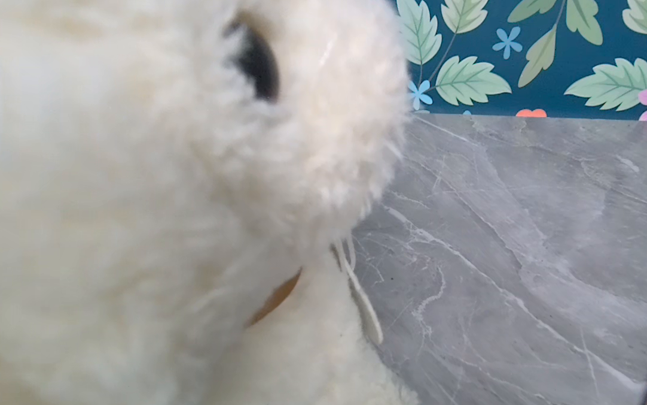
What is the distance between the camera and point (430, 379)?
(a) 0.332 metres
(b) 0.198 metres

(b)

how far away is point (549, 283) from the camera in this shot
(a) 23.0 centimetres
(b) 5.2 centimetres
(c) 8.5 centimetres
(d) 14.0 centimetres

(a)

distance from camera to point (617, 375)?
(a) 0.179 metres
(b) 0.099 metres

(a)

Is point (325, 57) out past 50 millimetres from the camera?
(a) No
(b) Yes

(b)

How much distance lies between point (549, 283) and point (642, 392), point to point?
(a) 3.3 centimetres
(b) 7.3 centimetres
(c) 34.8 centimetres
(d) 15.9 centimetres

(b)

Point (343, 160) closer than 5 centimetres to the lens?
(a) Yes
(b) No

(b)

